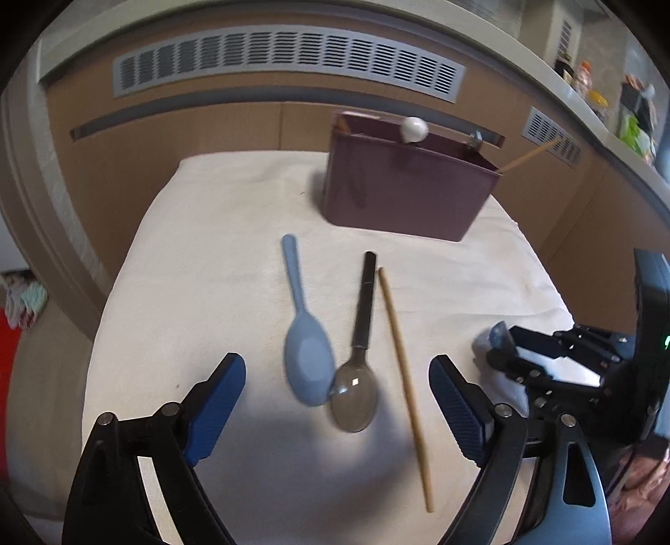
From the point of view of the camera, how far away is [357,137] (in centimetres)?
19.2

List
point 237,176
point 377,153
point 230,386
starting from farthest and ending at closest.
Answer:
point 237,176 > point 377,153 > point 230,386

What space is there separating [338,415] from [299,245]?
0.16 metres

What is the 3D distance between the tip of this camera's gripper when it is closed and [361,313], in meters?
0.07

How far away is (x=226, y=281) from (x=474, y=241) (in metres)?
0.30

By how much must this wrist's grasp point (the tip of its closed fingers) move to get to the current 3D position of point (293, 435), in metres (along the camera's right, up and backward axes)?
(-0.026, -0.059, -0.008)

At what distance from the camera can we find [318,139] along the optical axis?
383mm

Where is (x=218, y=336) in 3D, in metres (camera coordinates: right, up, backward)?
(-0.086, -0.039, -0.172)

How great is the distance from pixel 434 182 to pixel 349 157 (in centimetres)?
8.9

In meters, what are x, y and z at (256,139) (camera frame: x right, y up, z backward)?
(-0.131, 0.238, -0.364)

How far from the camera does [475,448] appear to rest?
0.201 ft

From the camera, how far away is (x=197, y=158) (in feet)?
1.13

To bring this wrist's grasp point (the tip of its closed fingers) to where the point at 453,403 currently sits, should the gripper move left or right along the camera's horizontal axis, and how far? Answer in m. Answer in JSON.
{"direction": "right", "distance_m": 0.045}

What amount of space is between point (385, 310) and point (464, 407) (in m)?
0.14

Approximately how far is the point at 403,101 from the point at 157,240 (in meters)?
0.42

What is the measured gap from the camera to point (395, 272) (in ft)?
0.79

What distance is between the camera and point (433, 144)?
0.26 metres

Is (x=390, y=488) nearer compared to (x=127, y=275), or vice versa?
(x=390, y=488)

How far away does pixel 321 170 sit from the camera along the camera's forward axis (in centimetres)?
35.1

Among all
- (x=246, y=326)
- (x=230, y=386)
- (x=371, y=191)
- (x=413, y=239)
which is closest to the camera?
(x=230, y=386)

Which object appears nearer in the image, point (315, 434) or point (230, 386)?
point (230, 386)

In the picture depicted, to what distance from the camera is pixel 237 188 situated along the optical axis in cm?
29.5

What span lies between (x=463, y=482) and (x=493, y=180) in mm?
278

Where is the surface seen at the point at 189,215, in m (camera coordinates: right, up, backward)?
(-0.166, 0.077, -0.252)

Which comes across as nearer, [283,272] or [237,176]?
[283,272]

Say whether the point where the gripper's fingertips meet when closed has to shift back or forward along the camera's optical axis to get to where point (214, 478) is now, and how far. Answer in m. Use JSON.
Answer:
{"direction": "back", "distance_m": 0.021}

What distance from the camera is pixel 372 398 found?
0.517ft
